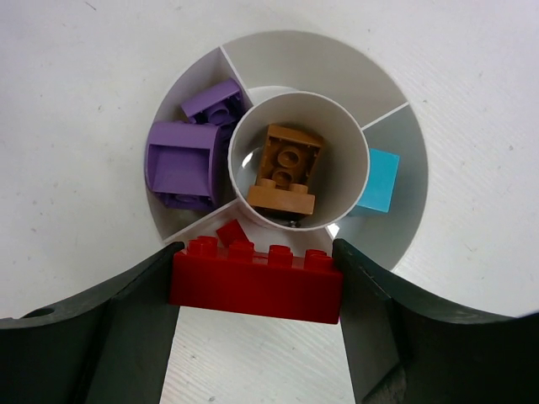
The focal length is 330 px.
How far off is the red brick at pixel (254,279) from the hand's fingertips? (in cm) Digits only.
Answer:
2.9
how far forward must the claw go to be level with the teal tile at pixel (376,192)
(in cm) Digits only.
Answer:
3.6
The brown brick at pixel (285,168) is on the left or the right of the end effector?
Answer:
right
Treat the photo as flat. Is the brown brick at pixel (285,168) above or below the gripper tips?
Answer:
above
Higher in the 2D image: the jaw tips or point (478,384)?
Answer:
the jaw tips
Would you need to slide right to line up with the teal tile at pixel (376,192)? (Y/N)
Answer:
Y
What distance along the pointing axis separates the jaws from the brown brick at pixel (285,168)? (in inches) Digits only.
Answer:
2.4
